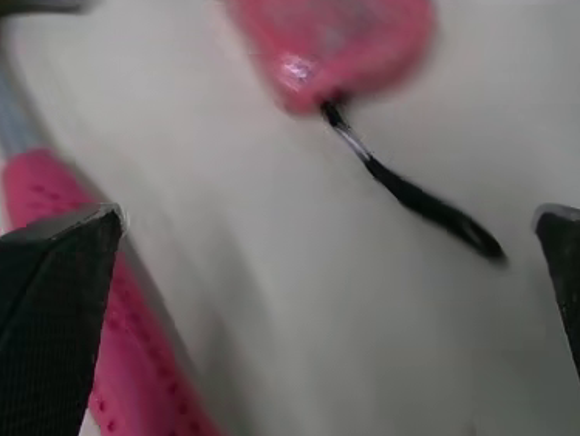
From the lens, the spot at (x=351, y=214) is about 16 cm away.
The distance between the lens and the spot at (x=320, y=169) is 17 cm.
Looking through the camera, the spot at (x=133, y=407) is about 13 cm away.
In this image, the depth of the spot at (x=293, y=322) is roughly 15 cm.
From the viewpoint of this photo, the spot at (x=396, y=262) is 16 cm away.
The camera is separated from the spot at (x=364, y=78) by 17 cm.
